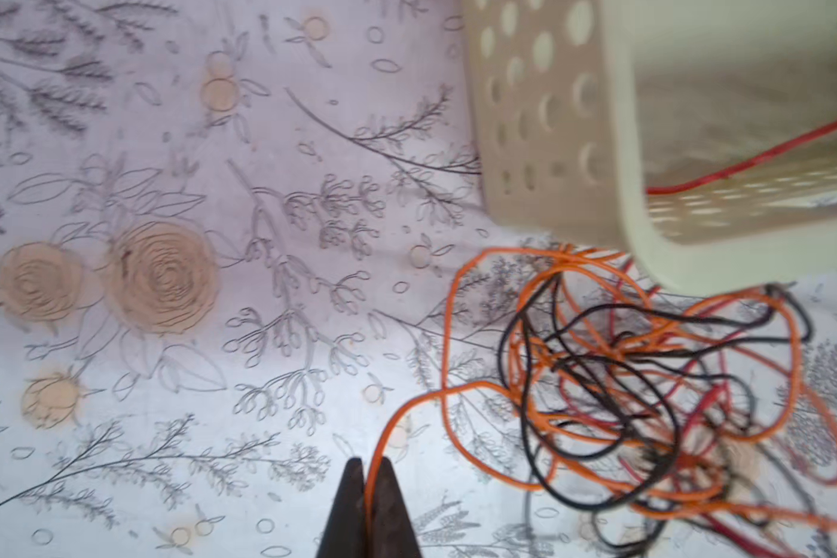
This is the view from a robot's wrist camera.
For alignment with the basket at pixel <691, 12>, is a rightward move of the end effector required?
yes
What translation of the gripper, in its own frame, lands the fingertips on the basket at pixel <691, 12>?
right by 138 mm, up by 95 mm, forward by 129 mm
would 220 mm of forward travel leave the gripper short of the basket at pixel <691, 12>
no
